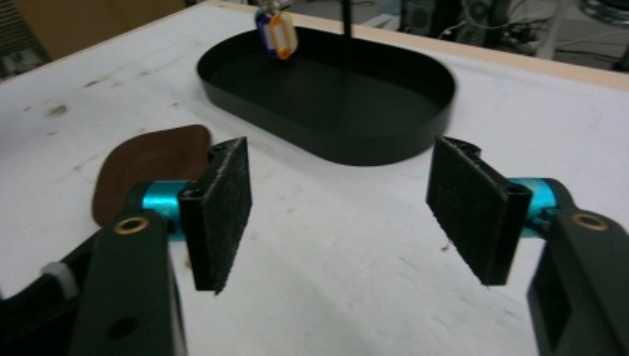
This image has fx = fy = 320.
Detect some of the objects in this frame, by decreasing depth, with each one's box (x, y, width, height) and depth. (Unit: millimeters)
1. colorful striped keychain: [255, 0, 43, 59], 377 mm
2. black oval tray: [197, 28, 258, 138], 324 mm
3. brown leather coaster: [92, 125, 119, 102], 261 mm

